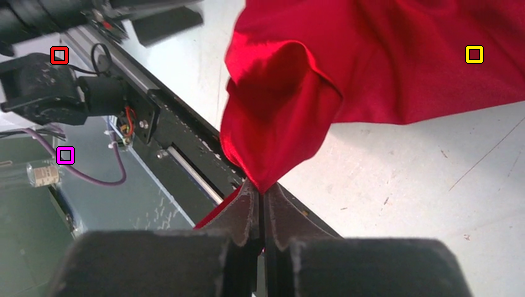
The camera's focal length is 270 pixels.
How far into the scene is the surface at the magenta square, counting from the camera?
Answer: 0.701 metres
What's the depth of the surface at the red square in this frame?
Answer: 0.620 metres
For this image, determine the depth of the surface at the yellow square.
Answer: 0.164 metres
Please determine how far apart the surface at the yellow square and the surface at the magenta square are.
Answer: 0.853 metres
